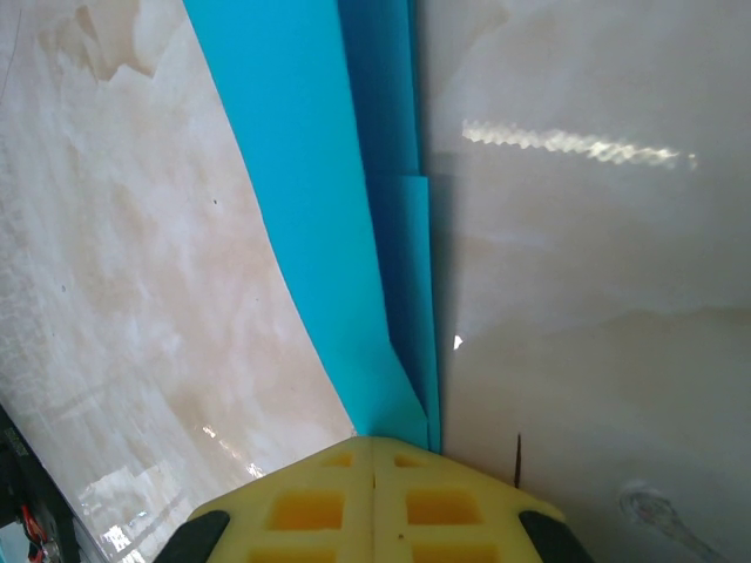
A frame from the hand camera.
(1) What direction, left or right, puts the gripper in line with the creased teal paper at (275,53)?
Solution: left
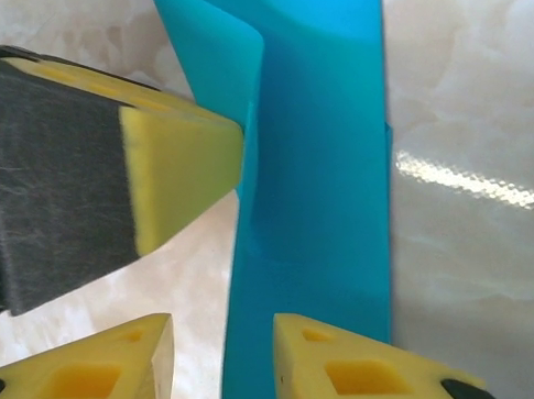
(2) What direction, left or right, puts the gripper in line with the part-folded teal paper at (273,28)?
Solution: right
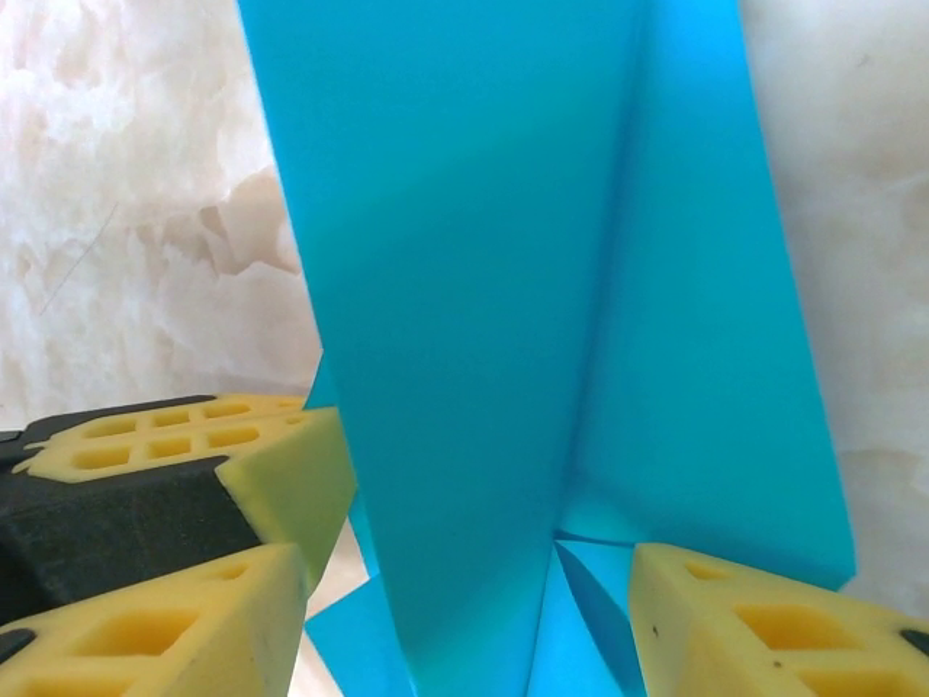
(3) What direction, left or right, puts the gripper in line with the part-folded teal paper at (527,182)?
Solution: right
